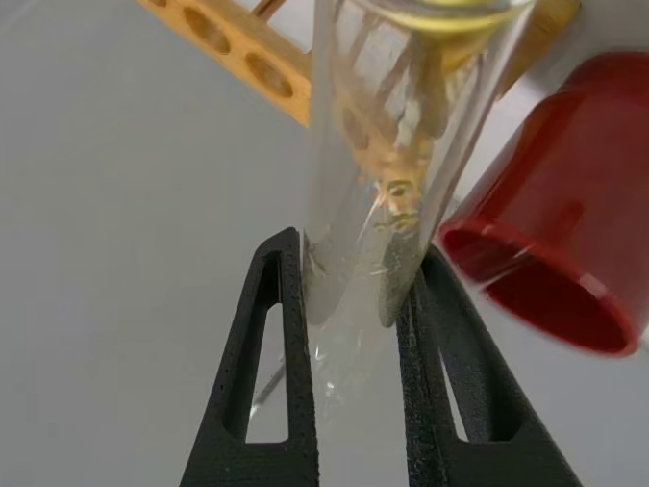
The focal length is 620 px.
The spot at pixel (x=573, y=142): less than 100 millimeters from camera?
Nope

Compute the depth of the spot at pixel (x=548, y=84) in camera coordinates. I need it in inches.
The spot at pixel (x=548, y=84) sits about 10.9 inches away.

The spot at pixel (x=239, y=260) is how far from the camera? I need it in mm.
Somewhere near 417 millimeters.

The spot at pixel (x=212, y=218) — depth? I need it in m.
The depth is 0.420 meters.

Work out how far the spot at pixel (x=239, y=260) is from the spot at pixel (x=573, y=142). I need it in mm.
It's about 248 millimeters.

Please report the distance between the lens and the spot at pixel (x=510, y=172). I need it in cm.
Looks like 22.9 centimeters.

